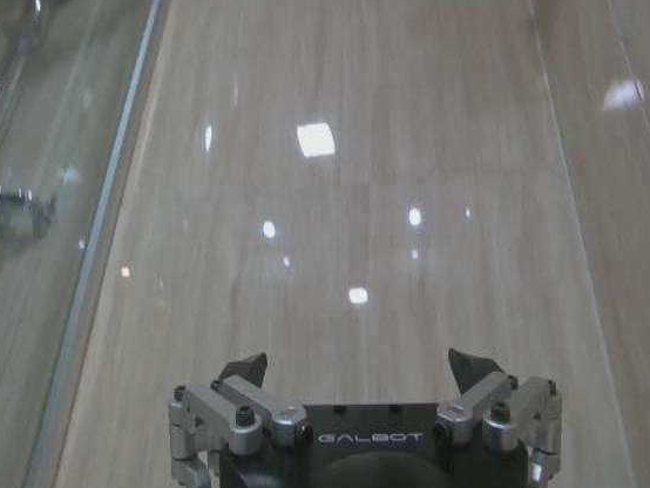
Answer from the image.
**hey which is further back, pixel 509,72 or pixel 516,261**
pixel 509,72

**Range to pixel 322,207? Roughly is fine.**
37 inches

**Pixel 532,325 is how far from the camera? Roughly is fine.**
30 inches

